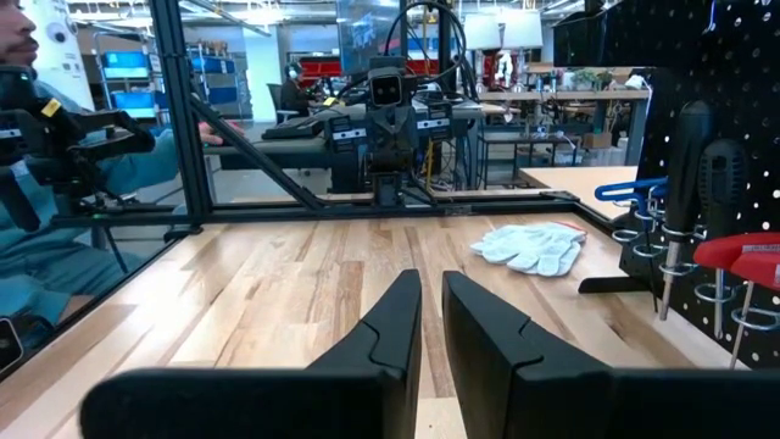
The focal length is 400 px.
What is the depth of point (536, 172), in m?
1.219
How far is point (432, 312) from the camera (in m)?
0.450
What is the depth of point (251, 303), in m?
0.477
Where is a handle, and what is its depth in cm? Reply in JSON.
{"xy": [695, 121], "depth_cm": 30.7}
